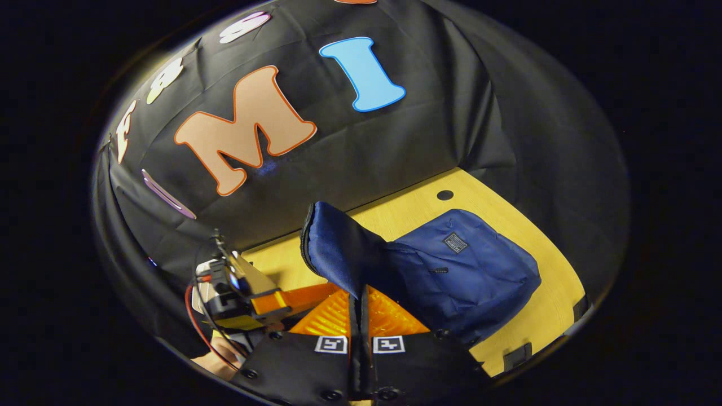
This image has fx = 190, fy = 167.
Operator: Checking: how far is the open schoolbag at (462, 276) from the yellow wooden tabletop at (514, 223)? I need it in mm. Roughly is fine.
Robot: 210
Operator: What's the distance from my viewpoint to the yellow wooden tabletop at (514, 223)? I need it in mm. Roughly is fine.
Robot: 301
Operator: Camera-to-open schoolbag at (462, 276) range? I need it in mm. Roughly is fine.
Robot: 243
Operator: Would the spot at pixel (279, 138) be farther from the viewpoint than the spot at pixel (455, 253)?
Robot: Yes
Operator: The spot at pixel (434, 106) closer than 900 millimetres to the lens?
Robot: Yes
Operator: Are the camera and the spot at pixel (478, 164) separated by more than 900 millimetres?
Robot: No
Operator: If I'm looking through this camera, how far away is the spot at pixel (271, 166)? I need it in mm. Roughly is fine.
Robot: 401
